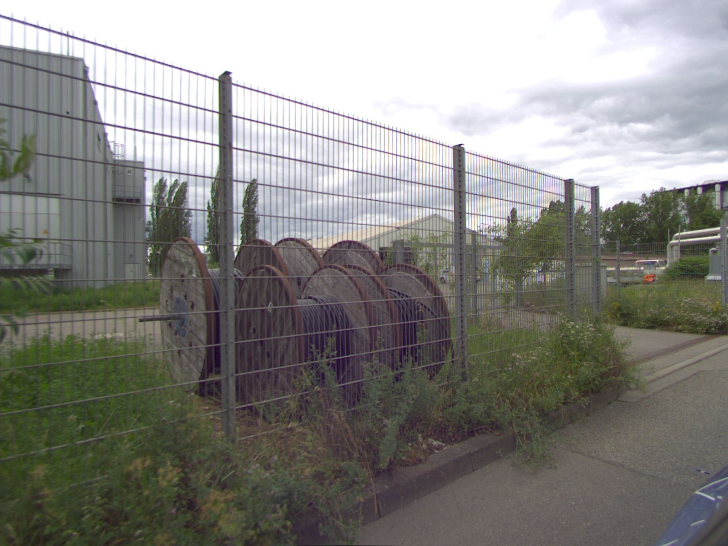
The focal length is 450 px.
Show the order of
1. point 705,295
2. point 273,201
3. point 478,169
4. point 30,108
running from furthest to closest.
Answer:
point 705,295 > point 478,169 > point 273,201 > point 30,108

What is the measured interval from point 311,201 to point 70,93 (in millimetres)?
1537

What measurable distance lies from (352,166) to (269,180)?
0.76 metres

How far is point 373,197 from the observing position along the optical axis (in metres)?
3.65

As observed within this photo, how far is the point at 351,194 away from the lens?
347 cm

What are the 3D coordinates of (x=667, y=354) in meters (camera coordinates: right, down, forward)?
(5.18, 1.33, 7.94)

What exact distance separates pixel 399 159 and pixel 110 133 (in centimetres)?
225

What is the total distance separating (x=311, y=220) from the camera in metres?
3.30

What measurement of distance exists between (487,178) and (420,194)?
108 centimetres

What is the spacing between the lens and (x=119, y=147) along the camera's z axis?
7.78 ft

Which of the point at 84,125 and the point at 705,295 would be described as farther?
the point at 705,295

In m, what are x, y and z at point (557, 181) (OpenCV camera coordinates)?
(2.48, -1.14, 5.90)

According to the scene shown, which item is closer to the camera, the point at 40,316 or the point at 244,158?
the point at 40,316

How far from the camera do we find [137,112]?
232cm

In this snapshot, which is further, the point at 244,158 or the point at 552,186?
the point at 552,186

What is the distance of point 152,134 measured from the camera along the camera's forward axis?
245cm

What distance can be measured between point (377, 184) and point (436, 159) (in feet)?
2.81

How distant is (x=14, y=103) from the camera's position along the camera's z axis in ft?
6.77

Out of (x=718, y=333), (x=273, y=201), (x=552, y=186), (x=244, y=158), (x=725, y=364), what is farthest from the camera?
(x=718, y=333)

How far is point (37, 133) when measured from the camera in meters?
1.86

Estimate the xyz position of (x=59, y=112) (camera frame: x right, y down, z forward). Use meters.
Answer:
(-1.53, -0.78, 2.21)

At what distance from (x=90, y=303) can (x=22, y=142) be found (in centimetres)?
2013

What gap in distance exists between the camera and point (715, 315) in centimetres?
1096
